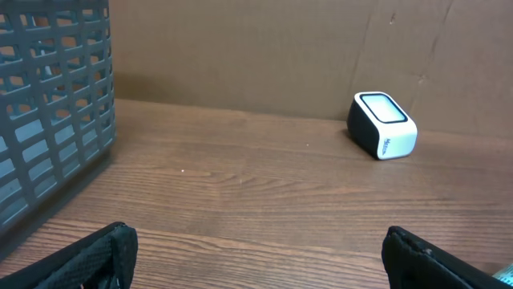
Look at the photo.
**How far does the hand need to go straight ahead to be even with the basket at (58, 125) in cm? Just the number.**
18.0

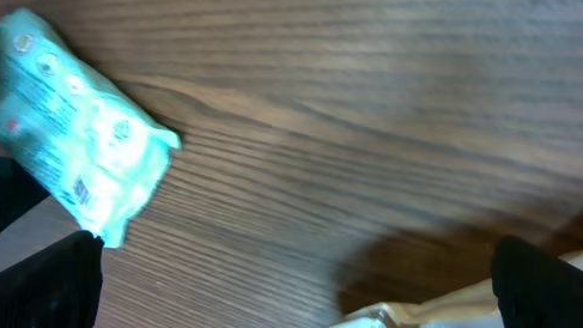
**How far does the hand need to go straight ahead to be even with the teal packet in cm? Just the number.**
10.9

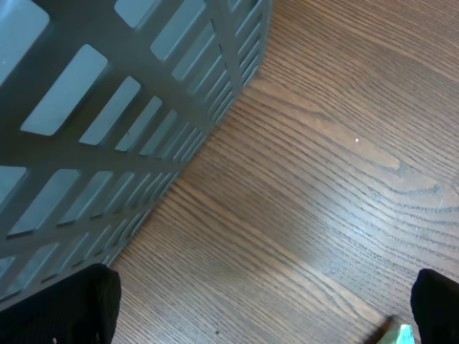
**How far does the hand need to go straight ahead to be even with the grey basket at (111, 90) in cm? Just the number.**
3.9

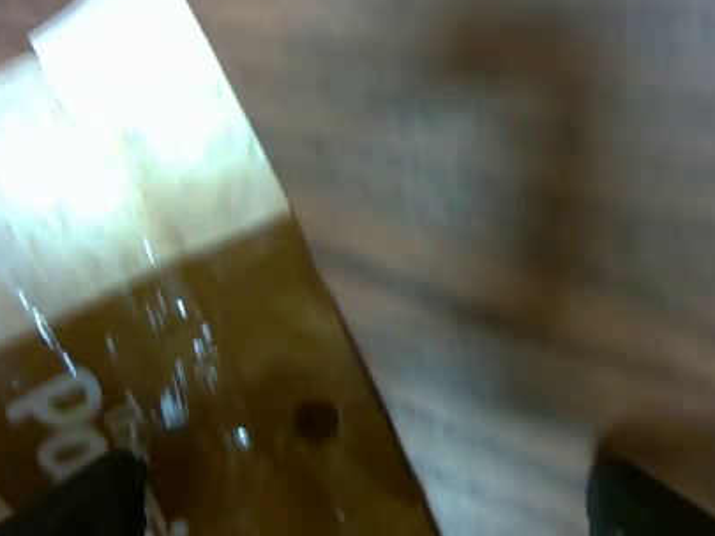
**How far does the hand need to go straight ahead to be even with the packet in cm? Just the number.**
2.1

